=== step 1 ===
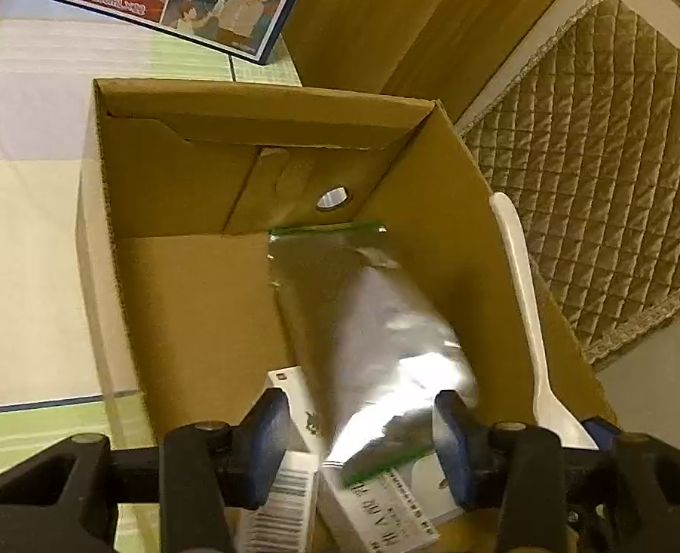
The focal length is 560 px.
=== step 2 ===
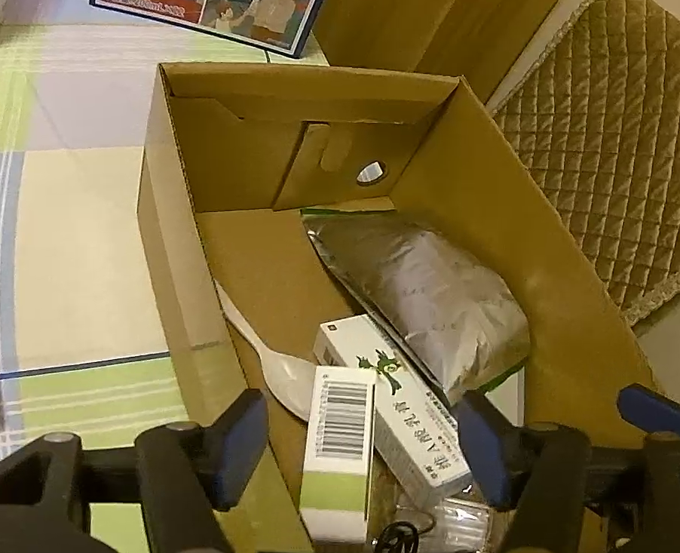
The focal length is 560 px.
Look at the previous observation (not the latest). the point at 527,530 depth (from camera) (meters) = 0.067
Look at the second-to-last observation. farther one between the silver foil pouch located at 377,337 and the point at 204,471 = silver foil pouch located at 377,337
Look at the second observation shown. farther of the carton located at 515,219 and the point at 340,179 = point at 340,179
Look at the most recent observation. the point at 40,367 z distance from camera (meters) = 0.294
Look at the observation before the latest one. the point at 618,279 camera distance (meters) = 0.658
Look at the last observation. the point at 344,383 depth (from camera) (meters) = 0.221
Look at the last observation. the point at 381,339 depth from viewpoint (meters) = 0.349
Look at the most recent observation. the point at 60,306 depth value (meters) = 0.319
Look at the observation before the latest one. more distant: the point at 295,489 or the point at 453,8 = point at 453,8
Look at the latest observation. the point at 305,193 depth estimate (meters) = 0.417
